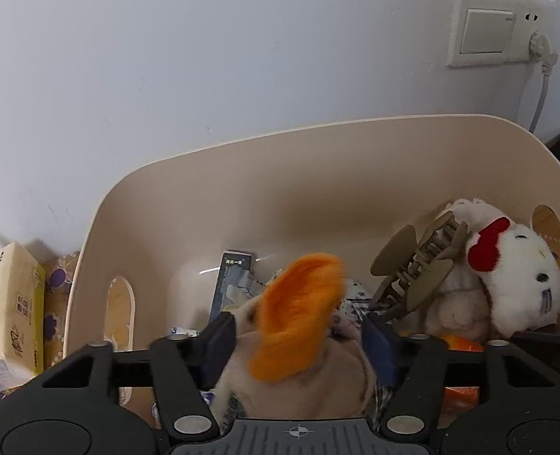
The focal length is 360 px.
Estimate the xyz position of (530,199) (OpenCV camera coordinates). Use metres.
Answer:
(0.178, -0.021, 0.212)

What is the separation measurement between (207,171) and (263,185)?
0.131 ft

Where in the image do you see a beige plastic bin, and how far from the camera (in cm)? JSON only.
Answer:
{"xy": [302, 135], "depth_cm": 22.1}

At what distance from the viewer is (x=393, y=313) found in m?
0.224

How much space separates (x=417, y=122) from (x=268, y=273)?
0.162 metres

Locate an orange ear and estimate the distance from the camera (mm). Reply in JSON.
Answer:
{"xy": [296, 319], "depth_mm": 138}

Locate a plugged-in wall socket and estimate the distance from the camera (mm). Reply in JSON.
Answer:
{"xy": [538, 43], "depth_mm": 298}

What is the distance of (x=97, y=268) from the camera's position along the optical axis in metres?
0.191

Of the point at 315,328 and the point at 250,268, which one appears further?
the point at 250,268

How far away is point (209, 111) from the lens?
11.19 inches

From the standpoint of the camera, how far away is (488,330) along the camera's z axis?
192mm

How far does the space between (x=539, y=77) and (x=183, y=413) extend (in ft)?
1.729

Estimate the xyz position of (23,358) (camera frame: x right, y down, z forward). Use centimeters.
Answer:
(-21.5, 10.7, 23.0)

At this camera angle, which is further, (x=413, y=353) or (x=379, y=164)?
(x=379, y=164)

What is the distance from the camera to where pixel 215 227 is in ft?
0.879

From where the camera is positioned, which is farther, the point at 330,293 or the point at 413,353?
the point at 330,293

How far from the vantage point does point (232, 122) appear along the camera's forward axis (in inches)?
11.78

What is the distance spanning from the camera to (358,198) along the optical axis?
10.43 inches

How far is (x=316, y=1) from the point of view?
0.777ft

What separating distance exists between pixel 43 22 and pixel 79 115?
8.4 cm
